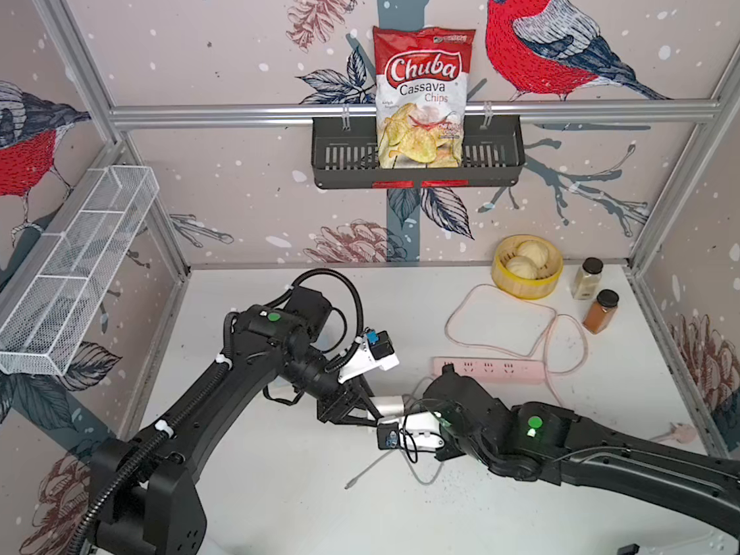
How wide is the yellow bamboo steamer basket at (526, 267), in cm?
17.9
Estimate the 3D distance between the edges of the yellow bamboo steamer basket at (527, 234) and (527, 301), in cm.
18.0
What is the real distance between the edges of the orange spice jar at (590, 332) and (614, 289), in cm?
11.3
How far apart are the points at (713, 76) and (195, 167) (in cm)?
107.7
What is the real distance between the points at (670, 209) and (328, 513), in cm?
100.1
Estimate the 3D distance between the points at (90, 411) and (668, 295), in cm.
128.4
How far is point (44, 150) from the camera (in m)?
0.80
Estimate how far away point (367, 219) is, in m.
1.20
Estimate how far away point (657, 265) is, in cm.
123.9
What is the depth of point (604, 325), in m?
1.08
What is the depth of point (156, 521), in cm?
42.7
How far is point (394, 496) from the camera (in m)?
0.87
